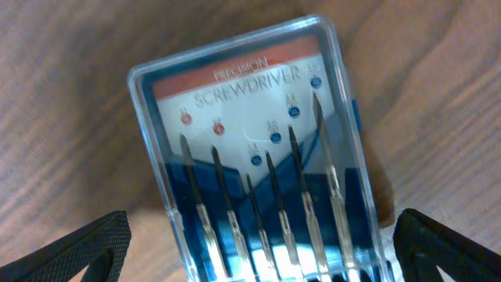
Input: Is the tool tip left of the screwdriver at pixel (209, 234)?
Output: no
